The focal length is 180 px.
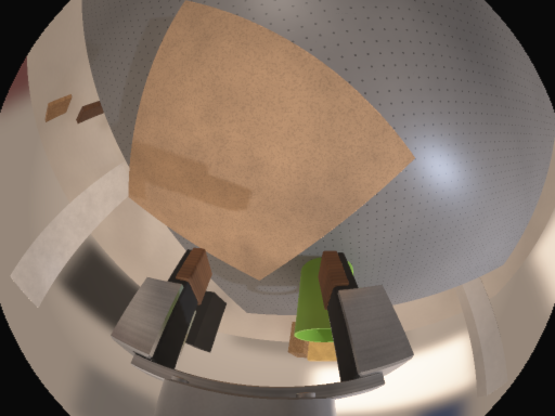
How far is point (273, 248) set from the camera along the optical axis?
173mm

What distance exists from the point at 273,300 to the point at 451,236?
360mm

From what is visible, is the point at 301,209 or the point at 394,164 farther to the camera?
the point at 301,209

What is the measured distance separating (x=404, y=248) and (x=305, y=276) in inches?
6.00

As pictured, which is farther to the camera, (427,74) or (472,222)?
(472,222)

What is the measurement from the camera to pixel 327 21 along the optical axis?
0.087 metres

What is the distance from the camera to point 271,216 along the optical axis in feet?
0.488

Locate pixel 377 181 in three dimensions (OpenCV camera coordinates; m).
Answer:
(0.071, -0.019, 0.115)

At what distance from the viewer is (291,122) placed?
4.03 inches

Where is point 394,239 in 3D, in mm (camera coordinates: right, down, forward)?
(157, 43, 208)

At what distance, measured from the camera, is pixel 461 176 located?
13.5 cm

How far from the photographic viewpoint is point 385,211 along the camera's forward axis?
186mm

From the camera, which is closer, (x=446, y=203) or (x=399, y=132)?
(x=399, y=132)

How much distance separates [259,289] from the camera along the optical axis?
336 mm

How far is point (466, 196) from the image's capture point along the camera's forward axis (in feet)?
0.481

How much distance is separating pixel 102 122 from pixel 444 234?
2.101 meters

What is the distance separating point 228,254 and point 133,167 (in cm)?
13.8
